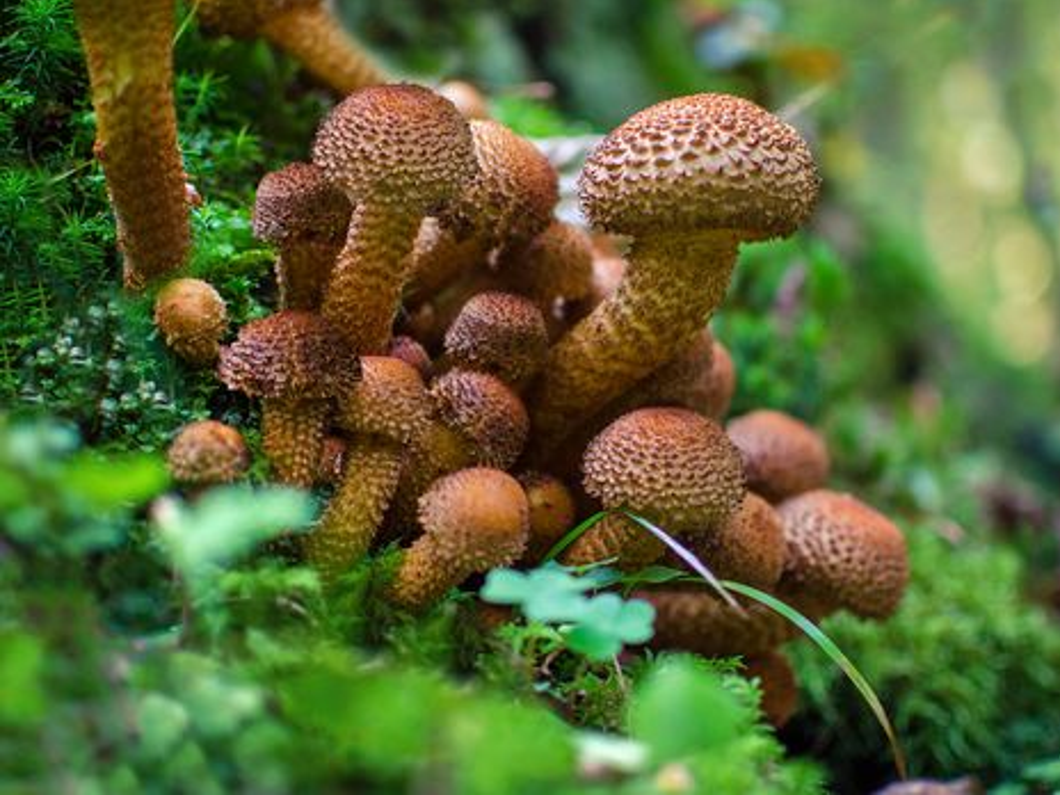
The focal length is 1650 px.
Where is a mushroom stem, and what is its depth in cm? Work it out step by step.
Pixel: (631, 330)
Edge pixels: (531, 455), (727, 231)
Span in pixels = sqrt((727 - 531)**2 + (455 - 231)**2) = 298 px
Physical span ~ 6.8 cm
Depth = focal length * physical span / span in pixels = 1650 * 6.8 / 298 = 37.7 cm
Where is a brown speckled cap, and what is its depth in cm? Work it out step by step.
Pixel: (700, 172)
Edge pixels: (581, 174), (816, 170)
Span in pixels = sqrt((816 - 581)**2 + (174 - 170)**2) = 235 px
Physical span ~ 4.9 cm
Depth = focal length * physical span / span in pixels = 1650 * 4.9 / 235 = 34.4 cm
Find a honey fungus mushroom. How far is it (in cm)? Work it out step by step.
Pixel: (672, 236)
Edge pixels: (535, 460), (755, 108)
Span in pixels = sqrt((755 - 535)**2 + (460 - 108)**2) = 415 px
Physical span ~ 8.8 cm
Depth = focal length * physical span / span in pixels = 1650 * 8.8 / 415 = 35.0 cm
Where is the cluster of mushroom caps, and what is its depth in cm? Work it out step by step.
Pixel: (544, 359)
Edge pixels: (257, 209), (901, 551)
Span in pixels = sqrt((901 - 257)**2 + (551 - 209)**2) = 729 px
Physical span ~ 15.9 cm
Depth = focal length * physical span / span in pixels = 1650 * 15.9 / 729 = 36.0 cm
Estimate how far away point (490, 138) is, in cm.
38.6
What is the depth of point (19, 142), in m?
0.377
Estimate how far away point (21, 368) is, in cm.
33.7
